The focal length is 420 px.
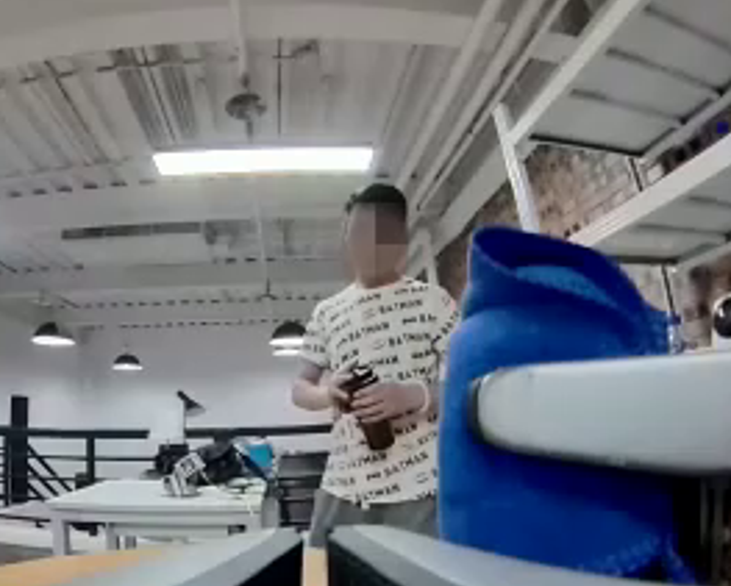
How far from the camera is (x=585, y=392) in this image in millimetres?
95

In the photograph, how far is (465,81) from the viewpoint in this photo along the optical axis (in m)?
2.344

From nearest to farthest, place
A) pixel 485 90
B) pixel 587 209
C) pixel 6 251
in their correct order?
1. pixel 587 209
2. pixel 485 90
3. pixel 6 251

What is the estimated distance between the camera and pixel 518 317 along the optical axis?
0.399ft

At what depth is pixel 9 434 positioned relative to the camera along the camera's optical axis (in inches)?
94.85

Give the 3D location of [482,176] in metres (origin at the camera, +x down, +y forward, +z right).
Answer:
(-0.797, 2.852, 0.805)

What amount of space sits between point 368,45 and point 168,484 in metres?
2.302

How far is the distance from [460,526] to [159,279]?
4.448 meters

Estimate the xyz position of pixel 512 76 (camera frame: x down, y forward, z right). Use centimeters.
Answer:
(-109.8, 202.1, 76.7)

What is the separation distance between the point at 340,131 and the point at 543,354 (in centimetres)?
292.2

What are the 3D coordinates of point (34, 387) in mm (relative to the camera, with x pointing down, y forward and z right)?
(1018, 3671, -3613)

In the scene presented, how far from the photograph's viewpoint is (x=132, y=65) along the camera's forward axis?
76.12 inches

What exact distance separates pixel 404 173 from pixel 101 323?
3.493 metres

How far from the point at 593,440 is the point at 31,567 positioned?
3.229ft

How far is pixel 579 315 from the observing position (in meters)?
0.117

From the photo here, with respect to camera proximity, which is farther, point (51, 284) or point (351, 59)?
point (51, 284)

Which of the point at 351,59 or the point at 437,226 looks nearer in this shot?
the point at 351,59

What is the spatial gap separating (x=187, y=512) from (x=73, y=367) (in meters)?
3.690

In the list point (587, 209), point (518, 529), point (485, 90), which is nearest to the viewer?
point (518, 529)

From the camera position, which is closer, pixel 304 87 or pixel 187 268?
pixel 304 87

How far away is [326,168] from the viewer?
2.249m

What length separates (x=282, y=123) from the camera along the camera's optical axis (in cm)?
264.1

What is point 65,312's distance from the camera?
3958 millimetres
